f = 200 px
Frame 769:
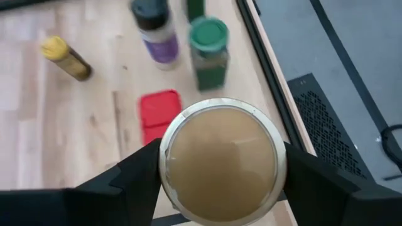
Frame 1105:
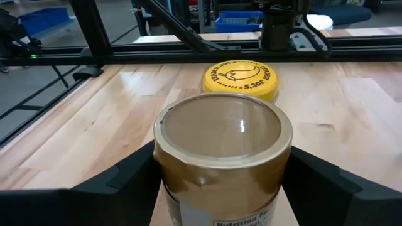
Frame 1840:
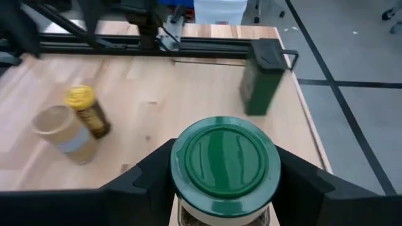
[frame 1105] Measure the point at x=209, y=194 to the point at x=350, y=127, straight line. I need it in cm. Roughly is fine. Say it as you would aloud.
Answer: twenty-three centimetres
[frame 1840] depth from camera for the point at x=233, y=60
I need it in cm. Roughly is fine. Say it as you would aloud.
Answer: fifty-eight centimetres
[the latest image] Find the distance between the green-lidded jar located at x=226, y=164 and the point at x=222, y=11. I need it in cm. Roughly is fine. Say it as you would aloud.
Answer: one hundred fifty-nine centimetres
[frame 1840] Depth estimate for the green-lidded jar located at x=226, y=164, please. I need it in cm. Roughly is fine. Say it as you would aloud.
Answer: eight centimetres
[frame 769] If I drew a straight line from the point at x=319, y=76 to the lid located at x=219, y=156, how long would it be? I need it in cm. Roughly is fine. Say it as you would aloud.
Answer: one hundred fifty-four centimetres
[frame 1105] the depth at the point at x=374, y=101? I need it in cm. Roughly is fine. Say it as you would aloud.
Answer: twenty-six centimetres
